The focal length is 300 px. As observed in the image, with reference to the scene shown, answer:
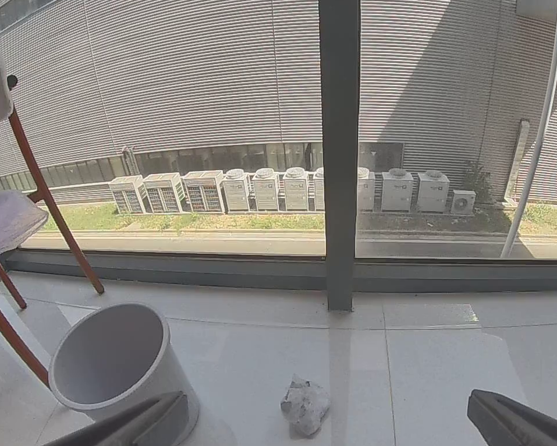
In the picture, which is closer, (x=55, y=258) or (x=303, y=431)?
(x=303, y=431)

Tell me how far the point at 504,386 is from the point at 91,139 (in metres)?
1.296

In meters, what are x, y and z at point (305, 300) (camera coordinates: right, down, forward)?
(0.071, 0.214, 0.822)

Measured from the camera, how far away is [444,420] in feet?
1.514

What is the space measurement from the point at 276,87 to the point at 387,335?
25.65 inches

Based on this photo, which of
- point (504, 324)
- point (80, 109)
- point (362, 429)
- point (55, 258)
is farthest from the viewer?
point (55, 258)

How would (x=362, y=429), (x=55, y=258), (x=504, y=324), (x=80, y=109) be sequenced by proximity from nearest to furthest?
(x=362, y=429)
(x=504, y=324)
(x=80, y=109)
(x=55, y=258)

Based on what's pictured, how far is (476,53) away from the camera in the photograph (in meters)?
0.550

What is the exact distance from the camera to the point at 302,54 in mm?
636

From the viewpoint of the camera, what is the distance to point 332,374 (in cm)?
60.8

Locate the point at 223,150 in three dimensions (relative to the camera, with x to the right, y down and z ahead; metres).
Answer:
(-0.148, -0.191, 0.799)

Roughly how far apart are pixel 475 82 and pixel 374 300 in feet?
2.014

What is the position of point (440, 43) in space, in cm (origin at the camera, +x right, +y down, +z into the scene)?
(34.4, -41.0, 56.3)

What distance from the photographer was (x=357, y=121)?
1.720ft

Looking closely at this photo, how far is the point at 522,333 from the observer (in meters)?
0.585

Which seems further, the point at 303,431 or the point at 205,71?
the point at 205,71

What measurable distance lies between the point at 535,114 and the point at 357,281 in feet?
2.141

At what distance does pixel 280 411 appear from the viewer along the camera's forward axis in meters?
0.549

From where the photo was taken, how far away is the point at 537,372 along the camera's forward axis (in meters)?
0.485

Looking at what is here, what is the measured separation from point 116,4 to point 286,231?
0.769 meters

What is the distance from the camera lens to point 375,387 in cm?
56.0

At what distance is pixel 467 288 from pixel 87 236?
4.366ft
